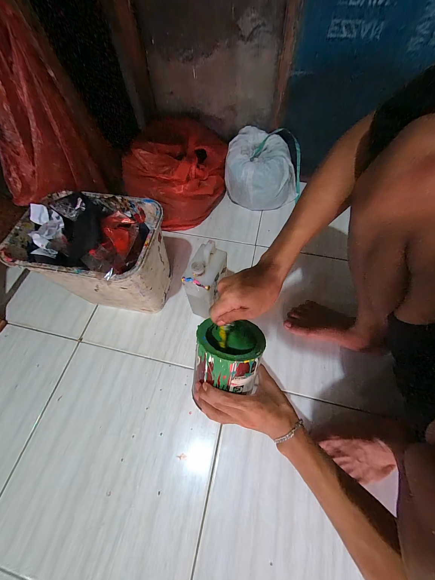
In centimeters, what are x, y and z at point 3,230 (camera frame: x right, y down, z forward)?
(-54.5, -15.2, 55.5)

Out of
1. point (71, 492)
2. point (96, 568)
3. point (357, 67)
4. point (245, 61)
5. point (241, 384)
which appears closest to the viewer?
point (241, 384)

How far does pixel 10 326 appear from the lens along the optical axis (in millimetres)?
589

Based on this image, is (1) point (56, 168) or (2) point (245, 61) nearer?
(1) point (56, 168)

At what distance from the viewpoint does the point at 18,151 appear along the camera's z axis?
1.369ft

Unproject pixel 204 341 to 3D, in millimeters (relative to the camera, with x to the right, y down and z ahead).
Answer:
(-19, 78, 327)

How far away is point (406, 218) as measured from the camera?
0.20 meters

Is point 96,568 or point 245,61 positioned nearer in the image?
point 96,568

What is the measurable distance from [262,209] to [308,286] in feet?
1.02

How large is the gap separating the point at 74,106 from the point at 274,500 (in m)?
0.93

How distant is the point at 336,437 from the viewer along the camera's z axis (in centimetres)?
43.3

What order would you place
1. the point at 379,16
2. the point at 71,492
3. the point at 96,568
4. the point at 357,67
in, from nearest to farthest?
the point at 96,568 → the point at 71,492 → the point at 379,16 → the point at 357,67

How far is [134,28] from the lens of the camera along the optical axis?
0.53 meters

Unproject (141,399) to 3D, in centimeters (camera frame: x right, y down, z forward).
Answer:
(-17.4, 25.1, 49.7)

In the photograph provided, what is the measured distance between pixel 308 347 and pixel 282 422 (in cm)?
27.0

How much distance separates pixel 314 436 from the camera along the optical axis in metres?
0.44

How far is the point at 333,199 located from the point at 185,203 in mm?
449

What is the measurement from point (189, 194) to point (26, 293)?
53.4 centimetres

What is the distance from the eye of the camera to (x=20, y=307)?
23.75 inches

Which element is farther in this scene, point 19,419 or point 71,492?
point 19,419

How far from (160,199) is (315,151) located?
0.54 metres

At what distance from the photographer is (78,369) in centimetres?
53.1

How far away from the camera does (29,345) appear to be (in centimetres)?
56.8
